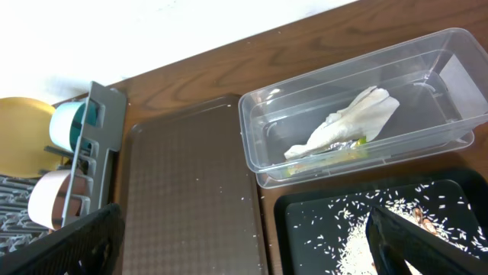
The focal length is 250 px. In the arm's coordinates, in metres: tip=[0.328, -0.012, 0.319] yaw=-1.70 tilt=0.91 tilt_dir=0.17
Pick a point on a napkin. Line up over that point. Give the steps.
Napkin: pixel (344, 121)
Going straight down, the gripper lands at: (318, 243)
Gap right in the picture: about 0.063 m
Gap up in the picture: about 0.175 m
Picture right, in the arm's axes = (cos(yaw), sin(yaw)) = (cos(-1.70), sin(-1.70)) = (-0.129, -0.992)
Picture up, in the arm's axes = (-sin(yaw), cos(yaw)) = (0.992, -0.129)
Move = gap right * picture right + gap up * picture up = 0.063 * (-0.129, -0.992) + 0.175 * (0.992, -0.129) = (0.165, -0.085) m
Target = tip + move = (0.328, -0.012) + (0.165, -0.085) = (0.493, -0.097) m
Length of the move = sqrt(0.165^2 + (-0.085)^2) = 0.186 m
Lined up before moving (within 0.02 m)? 0.186 >= 0.02, so no
